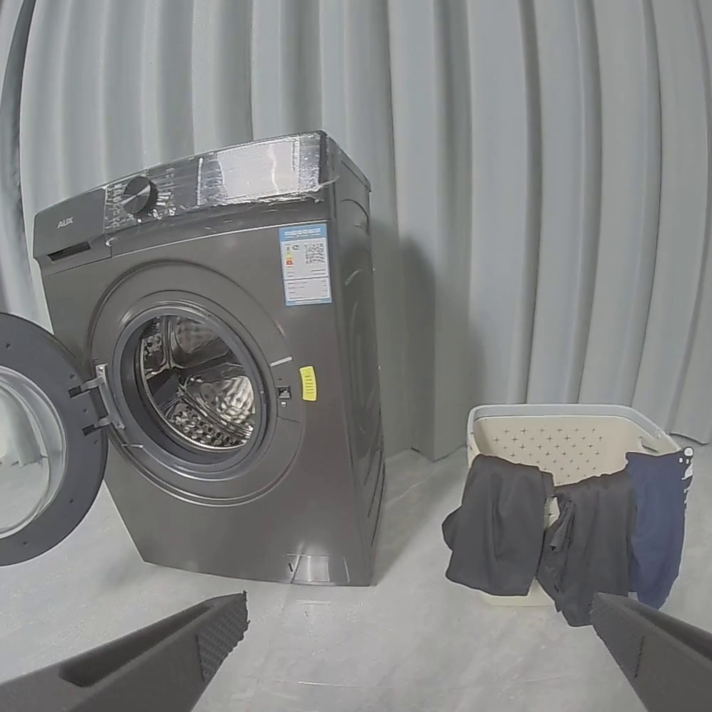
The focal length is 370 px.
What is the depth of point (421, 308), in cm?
103.7
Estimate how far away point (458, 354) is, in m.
1.114
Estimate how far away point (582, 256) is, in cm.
94.0
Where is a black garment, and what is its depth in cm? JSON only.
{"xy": [493, 535], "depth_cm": 54.2}
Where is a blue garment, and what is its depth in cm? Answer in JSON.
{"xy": [660, 478], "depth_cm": 51.3}
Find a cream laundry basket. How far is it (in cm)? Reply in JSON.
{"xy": [570, 440], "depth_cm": 79.2}
